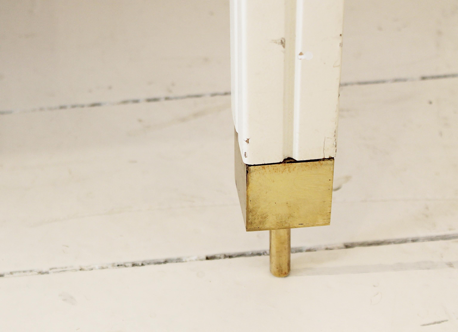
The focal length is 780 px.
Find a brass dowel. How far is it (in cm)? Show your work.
Location: (280, 252)
Opposite edges: (280, 229), (280, 277)
Span in the image = 277 − 229 = 48 px
Real span ≈ 2.5 cm
Distance from the camera = focal length × real span / span in the image = 780 × 2.5 / 48 = 40.6 cm
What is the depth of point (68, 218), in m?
0.48
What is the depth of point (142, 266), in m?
0.43
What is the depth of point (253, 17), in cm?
32.6
